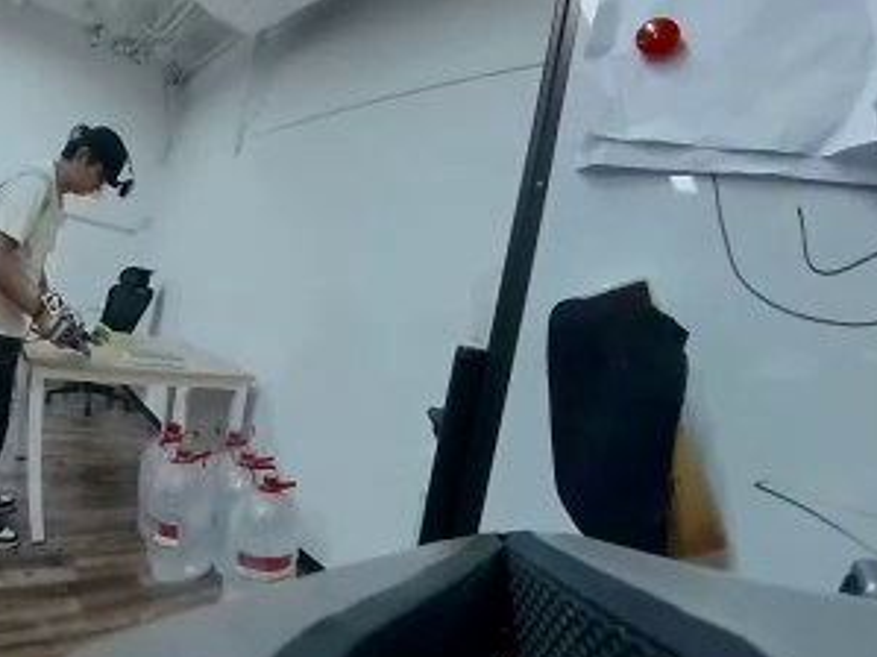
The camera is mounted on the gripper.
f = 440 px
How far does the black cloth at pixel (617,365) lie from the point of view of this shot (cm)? 19.7 centimetres.
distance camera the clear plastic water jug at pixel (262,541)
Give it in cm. 135.3 centimetres.
